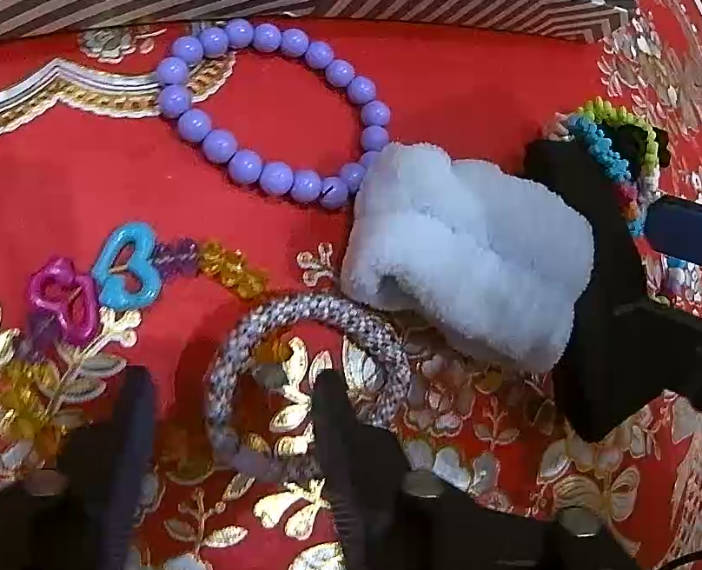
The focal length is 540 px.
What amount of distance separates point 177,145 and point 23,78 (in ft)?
0.167

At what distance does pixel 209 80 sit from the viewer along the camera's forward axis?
0.150 metres

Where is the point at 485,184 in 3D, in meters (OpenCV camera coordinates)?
(0.037, -0.026, 0.141)

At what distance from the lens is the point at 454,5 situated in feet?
0.591

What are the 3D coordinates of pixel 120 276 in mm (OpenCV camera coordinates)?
(-58, -2, 126)

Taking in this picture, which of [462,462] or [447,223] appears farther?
[462,462]

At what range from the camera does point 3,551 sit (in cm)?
5.7

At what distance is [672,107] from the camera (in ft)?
0.969

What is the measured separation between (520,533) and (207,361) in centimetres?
9.2

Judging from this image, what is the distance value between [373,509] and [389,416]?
0.246 ft

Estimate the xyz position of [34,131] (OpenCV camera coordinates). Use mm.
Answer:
(-85, -42, 124)

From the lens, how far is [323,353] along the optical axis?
0.154 meters

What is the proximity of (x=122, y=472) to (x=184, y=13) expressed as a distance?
5.09 inches

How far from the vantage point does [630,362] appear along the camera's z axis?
0.186 metres

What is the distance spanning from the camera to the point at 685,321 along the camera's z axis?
10.6cm

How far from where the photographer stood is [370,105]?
0.167 m

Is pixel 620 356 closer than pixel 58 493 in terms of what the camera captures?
No

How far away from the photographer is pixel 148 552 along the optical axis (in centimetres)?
12.3

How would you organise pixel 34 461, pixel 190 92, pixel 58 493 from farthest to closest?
pixel 190 92
pixel 34 461
pixel 58 493

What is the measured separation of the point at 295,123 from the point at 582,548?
5.44 inches

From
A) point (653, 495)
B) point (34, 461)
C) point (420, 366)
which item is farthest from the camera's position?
point (653, 495)

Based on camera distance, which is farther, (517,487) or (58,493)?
(517,487)

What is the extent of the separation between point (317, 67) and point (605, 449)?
194mm
